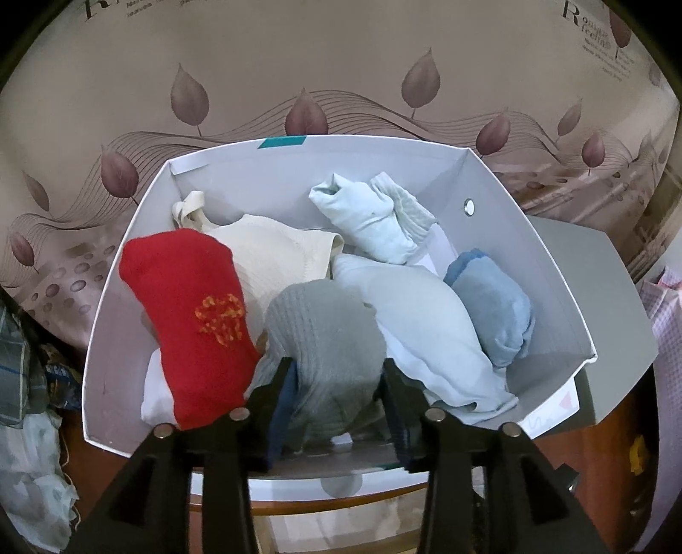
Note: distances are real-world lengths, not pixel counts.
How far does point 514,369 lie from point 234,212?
12.01 inches

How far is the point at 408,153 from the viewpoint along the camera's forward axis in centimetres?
21.8

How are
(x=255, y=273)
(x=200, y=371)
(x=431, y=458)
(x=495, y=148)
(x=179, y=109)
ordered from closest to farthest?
(x=431, y=458) < (x=200, y=371) < (x=255, y=273) < (x=179, y=109) < (x=495, y=148)

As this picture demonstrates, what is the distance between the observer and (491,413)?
127mm

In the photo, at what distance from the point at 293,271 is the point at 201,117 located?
0.262 metres

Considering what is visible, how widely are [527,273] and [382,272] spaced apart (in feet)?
0.396

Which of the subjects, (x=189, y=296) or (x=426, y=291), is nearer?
(x=189, y=296)

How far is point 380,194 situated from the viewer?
0.737 feet

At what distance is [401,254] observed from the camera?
243mm

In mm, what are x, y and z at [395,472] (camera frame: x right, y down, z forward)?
(46, 140, 166)

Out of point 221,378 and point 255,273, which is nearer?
point 221,378

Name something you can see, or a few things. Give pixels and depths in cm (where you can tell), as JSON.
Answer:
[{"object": "white box", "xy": [550, 273], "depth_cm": 14.3}, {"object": "blue roll", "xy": [495, 311], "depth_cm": 16.5}, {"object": "grey roll", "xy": [328, 341]}, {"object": "red roll", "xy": [188, 311], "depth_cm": 10.3}]

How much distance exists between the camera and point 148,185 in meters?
0.308

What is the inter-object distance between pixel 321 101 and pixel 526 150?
37.0cm

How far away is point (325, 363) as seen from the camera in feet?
0.350

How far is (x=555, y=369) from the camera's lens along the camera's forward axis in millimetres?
138

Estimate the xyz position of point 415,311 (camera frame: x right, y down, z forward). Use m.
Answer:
(0.049, 0.012, 0.158)

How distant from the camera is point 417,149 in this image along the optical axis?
0.215 meters
